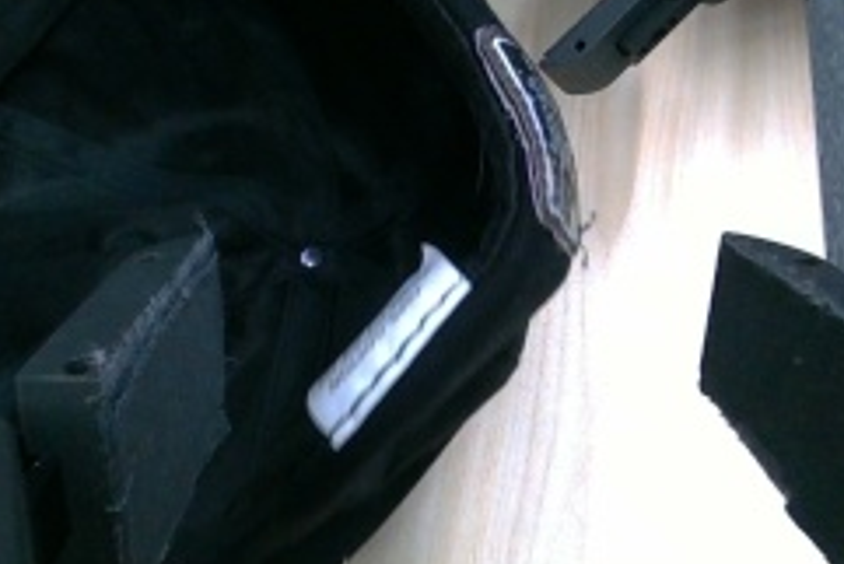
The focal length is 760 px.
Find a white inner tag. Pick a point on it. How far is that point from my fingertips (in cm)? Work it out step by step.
Where the fingertips would meet: at (464, 285), depth ≈ 11.4 cm
White inner tag: at (355, 383), depth ≈ 11.1 cm
Ahead = object depth − fingertip depth = 11.1 − 11.4 = -0.3 cm
Right of the fingertips ≈ -1.6 cm
Down from the fingertips ≈ 1.4 cm
Total distance = √(ahead² + right² + down²) = √((-0.3)² + (-1.6)² + 1.4²) = 2.1 cm
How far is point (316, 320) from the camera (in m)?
0.22
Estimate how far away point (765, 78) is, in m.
0.27
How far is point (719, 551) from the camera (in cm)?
19.7
